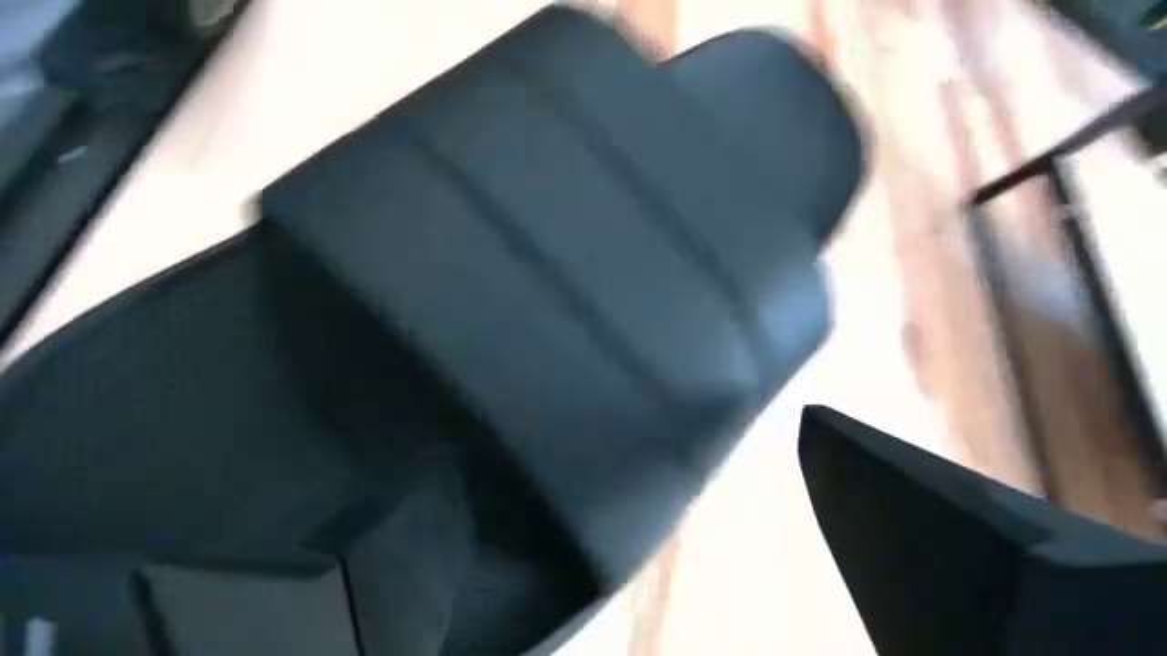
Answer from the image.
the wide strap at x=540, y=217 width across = 8.1cm
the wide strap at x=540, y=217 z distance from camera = 9.5cm
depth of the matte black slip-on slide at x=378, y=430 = 11.3cm
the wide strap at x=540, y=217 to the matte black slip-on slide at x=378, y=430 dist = 5.3cm
